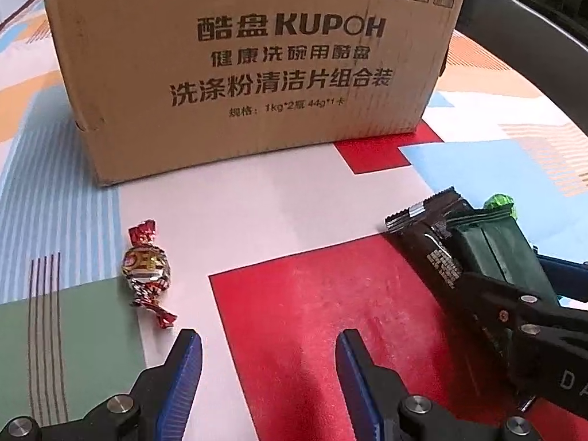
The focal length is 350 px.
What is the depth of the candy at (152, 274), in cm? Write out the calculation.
Real span ~ 2.0 cm
Opposite edges: (128, 283), (170, 269)
Span in pixels = sqrt((170 - 128)**2 + (283 - 269)**2) = 44 px
Depth = focal length * real span / span in pixels = 350 * 2.0 / 44 = 15.9 cm
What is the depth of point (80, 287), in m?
0.160
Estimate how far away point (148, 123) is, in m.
0.170
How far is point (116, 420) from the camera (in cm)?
6.5
